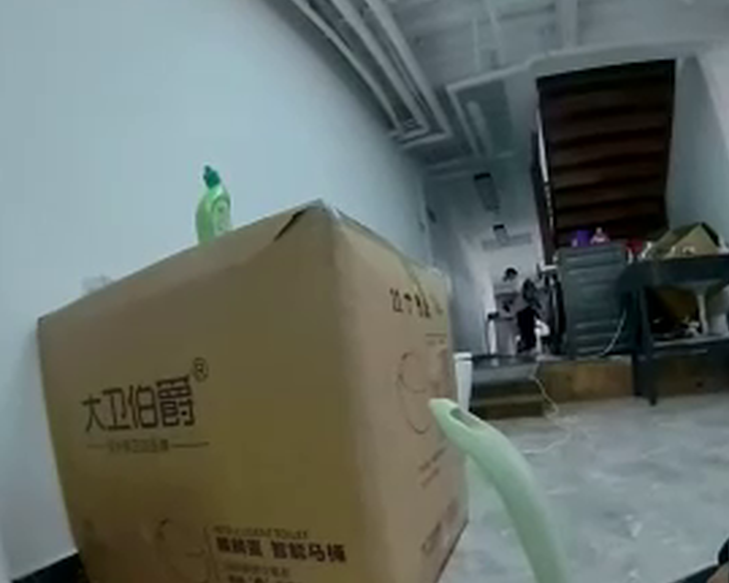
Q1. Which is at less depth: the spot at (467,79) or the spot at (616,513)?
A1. The spot at (616,513)

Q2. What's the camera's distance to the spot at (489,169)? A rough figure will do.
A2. 4.8m

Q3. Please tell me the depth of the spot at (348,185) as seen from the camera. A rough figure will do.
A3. 2.7m

